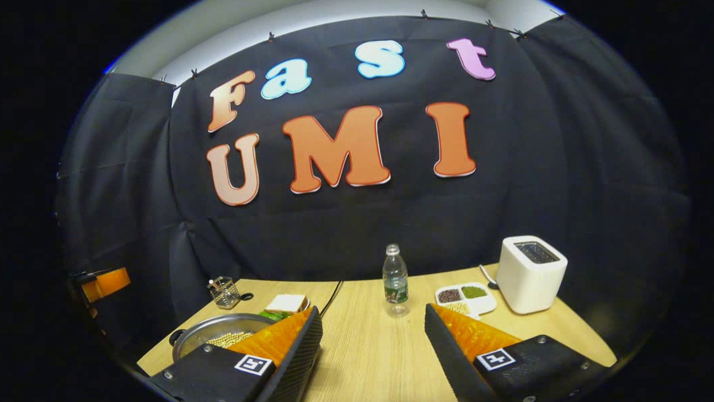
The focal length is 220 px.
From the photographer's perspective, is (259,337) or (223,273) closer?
(259,337)

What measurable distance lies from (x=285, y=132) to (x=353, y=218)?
424 millimetres

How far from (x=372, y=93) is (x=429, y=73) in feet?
0.767

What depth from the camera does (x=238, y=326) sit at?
0.366 metres

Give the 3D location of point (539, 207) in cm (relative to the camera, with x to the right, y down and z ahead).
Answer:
(73.5, 1.3, 63.7)

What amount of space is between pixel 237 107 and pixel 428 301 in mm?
1074

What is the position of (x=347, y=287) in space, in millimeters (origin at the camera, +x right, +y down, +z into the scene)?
(-32, 317, 643)

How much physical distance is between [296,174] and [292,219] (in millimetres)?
187

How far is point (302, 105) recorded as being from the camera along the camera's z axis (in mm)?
694

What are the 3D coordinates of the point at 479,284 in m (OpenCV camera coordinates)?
(0.349, 0.265, 0.496)

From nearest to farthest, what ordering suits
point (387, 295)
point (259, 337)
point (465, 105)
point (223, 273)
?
point (259, 337) → point (387, 295) → point (465, 105) → point (223, 273)

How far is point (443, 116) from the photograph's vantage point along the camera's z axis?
0.635 meters

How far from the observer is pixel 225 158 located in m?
0.750

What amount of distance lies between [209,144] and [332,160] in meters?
0.615

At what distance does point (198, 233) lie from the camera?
0.842m

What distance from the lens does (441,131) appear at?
2.125 ft

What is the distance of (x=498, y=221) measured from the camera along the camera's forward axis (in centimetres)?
68.0

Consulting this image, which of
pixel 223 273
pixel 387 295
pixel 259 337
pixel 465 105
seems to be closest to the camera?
pixel 259 337

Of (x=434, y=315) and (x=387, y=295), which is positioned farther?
(x=387, y=295)

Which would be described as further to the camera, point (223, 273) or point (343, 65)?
point (223, 273)

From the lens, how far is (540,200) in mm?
631

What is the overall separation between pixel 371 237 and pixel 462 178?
400mm

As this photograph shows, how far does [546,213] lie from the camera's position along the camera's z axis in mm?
634
